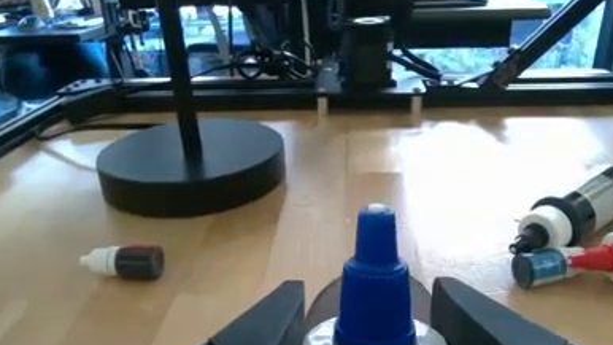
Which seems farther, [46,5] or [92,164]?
[46,5]

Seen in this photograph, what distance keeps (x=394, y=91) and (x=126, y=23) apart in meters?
0.625

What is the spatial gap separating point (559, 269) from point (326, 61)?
1.711ft

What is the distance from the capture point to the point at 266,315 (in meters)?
0.087

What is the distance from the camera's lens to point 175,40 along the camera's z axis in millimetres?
405

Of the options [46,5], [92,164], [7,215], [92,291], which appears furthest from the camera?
[46,5]

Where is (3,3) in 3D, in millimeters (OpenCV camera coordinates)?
(-1206, -666, 2140)

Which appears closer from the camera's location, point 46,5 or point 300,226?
point 300,226

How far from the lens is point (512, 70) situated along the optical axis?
600 mm

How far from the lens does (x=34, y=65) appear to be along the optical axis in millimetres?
2358

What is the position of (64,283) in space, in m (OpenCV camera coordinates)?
(-0.148, 0.068, 0.312)

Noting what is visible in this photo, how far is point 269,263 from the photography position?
1.056 ft

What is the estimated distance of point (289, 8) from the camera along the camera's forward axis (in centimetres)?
93.3

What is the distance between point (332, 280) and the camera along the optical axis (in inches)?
11.86

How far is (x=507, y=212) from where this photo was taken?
371mm

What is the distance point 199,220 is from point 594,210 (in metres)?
0.266

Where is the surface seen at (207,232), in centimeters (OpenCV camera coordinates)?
(-6.9, 4.3, 36.1)

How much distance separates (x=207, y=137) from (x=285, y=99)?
19.3 cm

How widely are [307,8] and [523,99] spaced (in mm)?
406

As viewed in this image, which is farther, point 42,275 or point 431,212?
point 431,212

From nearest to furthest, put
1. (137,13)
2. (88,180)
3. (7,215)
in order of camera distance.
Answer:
(7,215)
(88,180)
(137,13)

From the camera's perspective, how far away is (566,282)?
0.288m

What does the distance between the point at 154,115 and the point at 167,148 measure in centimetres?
20.4
